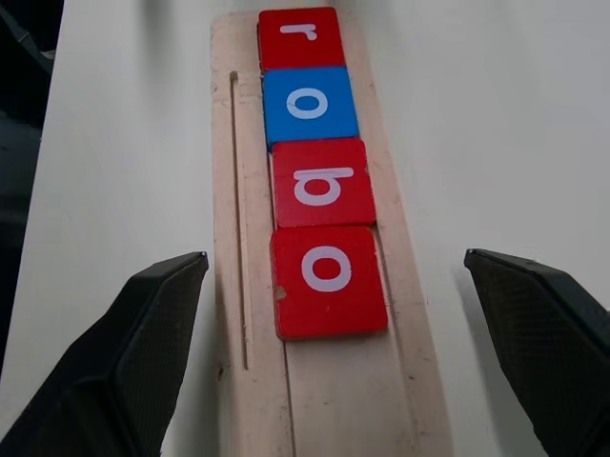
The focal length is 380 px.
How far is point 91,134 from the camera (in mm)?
147

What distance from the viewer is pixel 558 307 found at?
68mm

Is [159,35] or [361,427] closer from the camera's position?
[361,427]

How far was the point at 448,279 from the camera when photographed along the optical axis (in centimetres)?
12.2

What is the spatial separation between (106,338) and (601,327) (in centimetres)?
8.2

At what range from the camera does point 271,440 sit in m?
0.10

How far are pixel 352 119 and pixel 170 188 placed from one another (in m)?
0.07

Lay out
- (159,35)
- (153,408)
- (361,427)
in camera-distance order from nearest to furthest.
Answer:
(153,408) < (361,427) < (159,35)

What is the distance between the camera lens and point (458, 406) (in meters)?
0.11

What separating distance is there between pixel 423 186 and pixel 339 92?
0.04 meters

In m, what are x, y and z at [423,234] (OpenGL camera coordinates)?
(0.042, -0.003, -0.127)

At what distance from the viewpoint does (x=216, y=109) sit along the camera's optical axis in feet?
0.46

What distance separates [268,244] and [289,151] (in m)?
0.03

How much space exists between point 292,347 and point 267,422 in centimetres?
2.0

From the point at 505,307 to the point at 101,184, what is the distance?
13.6 centimetres

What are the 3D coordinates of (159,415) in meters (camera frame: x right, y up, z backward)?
(-0.026, -0.035, -0.070)

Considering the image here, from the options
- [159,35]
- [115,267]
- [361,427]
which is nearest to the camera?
[361,427]

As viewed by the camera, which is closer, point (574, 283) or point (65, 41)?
point (574, 283)

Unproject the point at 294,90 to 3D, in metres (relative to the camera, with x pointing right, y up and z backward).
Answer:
(-0.001, 0.048, -0.133)

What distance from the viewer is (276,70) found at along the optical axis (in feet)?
0.45

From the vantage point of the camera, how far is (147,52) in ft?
0.53

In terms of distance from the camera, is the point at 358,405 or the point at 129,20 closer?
the point at 358,405

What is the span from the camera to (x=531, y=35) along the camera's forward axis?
167 mm
